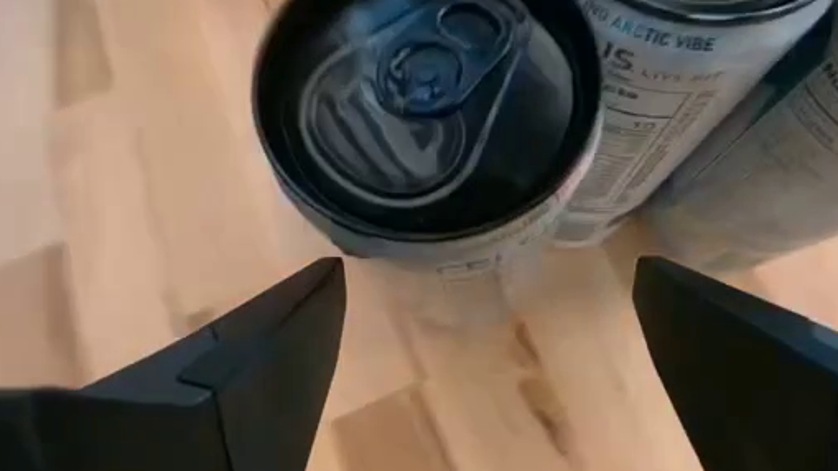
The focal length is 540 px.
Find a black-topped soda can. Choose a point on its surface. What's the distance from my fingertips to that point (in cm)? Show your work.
Where the fingertips would meet: pixel (501, 277), depth ~ 10.9 cm
Black-topped soda can: pixel (427, 76), depth ~ 8.3 cm
Ahead = object depth - fingertip depth = 8.3 - 10.9 = -2.6 cm
Right of the fingertips ~ -1.4 cm
Down from the fingertips ~ -3.6 cm
Total distance = sqrt(ahead**2 + right**2 + down**2) = sqrt((-2.6)**2 + (-1.4)**2 + (-3.6)**2) = 4.7 cm
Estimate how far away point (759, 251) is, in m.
0.177
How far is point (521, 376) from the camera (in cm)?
21.1
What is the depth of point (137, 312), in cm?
22.8
